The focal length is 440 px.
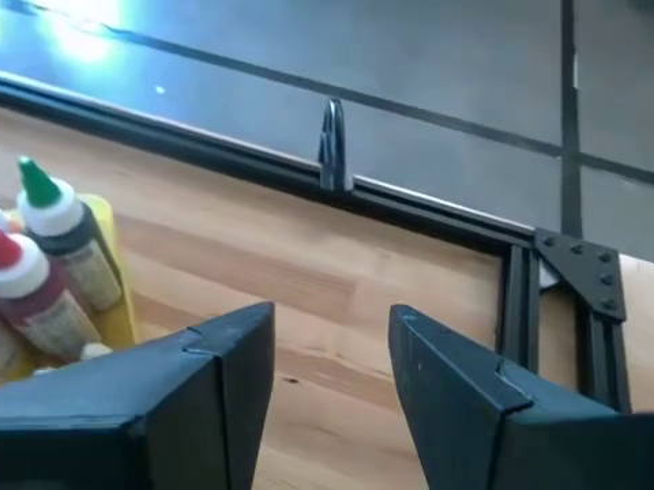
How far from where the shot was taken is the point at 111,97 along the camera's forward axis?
1.658 m

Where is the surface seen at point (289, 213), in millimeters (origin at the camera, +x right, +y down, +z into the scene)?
(-31, -26, 359)

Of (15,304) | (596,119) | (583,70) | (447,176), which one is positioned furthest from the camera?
(583,70)

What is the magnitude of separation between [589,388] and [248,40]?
2.056m

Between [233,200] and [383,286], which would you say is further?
[233,200]

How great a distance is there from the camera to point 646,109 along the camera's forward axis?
2.050 meters

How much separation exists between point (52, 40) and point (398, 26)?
159.7cm

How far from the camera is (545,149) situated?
1.796 meters

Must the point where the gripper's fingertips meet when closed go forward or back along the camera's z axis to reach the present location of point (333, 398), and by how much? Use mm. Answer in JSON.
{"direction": "forward", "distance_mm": 167}

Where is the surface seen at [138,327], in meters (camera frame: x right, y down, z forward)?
(-0.126, 0.055, 0.285)

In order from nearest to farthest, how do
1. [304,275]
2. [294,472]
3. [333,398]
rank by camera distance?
[294,472] → [333,398] → [304,275]

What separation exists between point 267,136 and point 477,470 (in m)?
1.643

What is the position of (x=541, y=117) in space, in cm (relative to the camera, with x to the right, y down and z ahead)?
(89.6, -53.5, 191.3)

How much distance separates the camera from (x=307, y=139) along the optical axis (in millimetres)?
1653

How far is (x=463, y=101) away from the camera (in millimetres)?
1908

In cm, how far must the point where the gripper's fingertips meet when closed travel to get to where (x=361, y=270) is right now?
22.6

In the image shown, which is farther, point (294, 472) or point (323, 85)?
point (323, 85)

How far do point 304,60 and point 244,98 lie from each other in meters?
0.375

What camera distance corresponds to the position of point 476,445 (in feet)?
0.219

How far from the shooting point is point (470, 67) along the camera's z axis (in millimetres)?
2066

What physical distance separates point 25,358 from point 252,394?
9.27 inches

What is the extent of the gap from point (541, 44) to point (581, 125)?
617 mm

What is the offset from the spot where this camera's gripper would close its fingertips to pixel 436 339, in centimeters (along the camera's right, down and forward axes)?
(1.8, -0.1, -2.5)

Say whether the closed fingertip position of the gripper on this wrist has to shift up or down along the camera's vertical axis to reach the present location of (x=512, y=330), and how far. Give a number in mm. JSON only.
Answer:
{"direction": "down", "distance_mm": 38}

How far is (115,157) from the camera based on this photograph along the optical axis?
368mm

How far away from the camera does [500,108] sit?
6.282 ft

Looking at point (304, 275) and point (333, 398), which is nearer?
point (333, 398)
